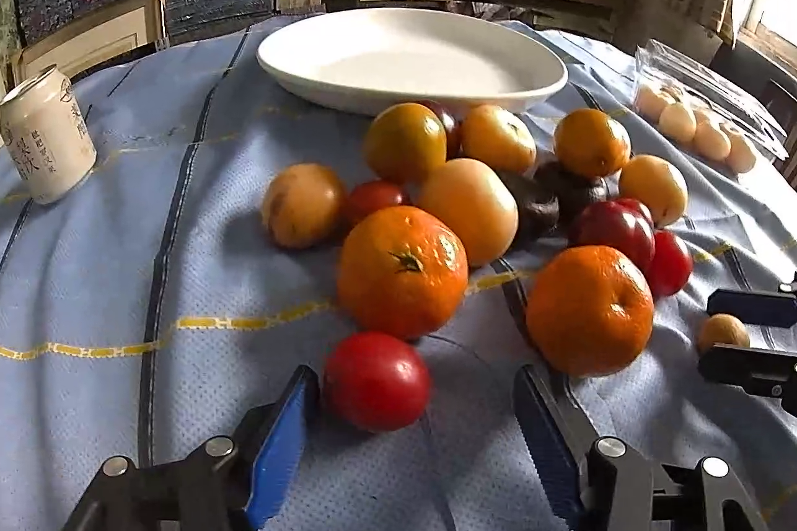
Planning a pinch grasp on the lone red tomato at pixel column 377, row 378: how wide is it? Probably around 3.3 centimetres.
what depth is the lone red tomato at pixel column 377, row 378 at The depth is 10.4 centimetres.
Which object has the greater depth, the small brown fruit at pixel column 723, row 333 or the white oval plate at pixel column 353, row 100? The white oval plate is further.
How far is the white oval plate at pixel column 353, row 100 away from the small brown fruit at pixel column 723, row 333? Around 23.1 centimetres, point to point.
